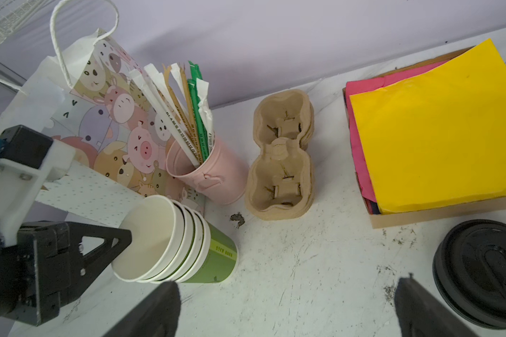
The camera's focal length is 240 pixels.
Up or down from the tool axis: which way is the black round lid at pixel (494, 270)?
Down

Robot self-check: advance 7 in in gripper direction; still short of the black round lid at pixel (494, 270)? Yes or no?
No

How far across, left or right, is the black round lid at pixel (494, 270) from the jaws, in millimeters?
Right 205 mm

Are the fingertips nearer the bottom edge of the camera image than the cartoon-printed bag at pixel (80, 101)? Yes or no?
Yes

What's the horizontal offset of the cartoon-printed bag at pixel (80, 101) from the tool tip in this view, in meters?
Left 0.230 m

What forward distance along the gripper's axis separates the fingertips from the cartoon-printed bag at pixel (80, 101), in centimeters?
21.2 cm

